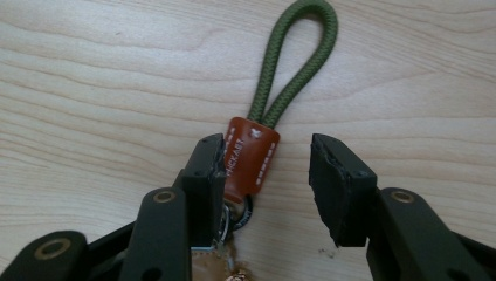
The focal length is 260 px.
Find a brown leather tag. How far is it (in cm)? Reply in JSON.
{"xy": [248, 158], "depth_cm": 11.8}
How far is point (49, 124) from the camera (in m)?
0.129
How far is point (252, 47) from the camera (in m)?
0.127
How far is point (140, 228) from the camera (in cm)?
5.6
